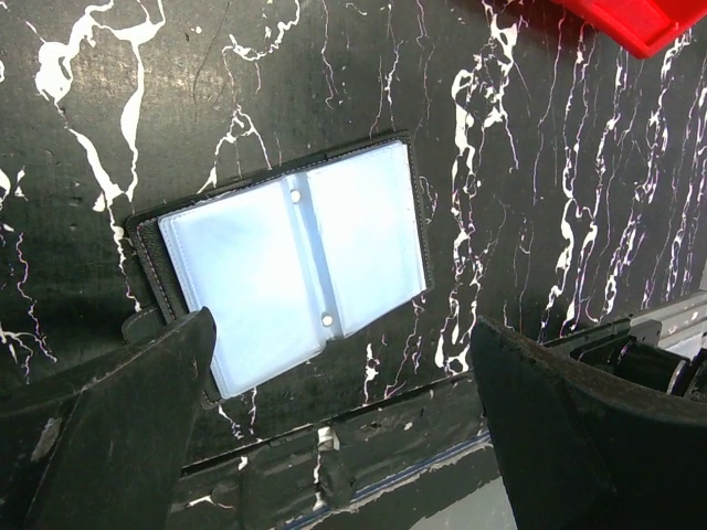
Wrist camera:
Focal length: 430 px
| the point at (134, 27) or the point at (653, 272) in front | the point at (134, 27) |
| farther item, the point at (107, 267) vs the point at (450, 477) | the point at (450, 477) |
| the point at (231, 479) range from camera | 243 millimetres |
